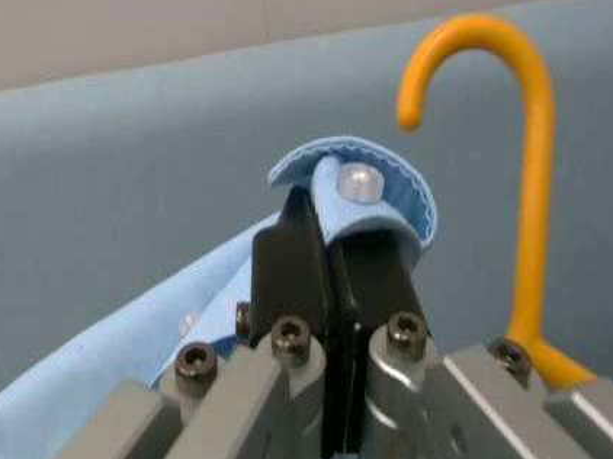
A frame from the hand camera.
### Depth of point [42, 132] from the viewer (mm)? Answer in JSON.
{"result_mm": 494}

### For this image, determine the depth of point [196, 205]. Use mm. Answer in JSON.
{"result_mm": 522}

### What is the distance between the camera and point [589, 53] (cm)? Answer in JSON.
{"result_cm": 52.5}

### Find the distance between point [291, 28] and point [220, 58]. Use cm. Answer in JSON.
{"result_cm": 10.2}

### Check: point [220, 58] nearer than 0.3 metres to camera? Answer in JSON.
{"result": false}

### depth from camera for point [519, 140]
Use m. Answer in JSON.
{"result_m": 0.537}

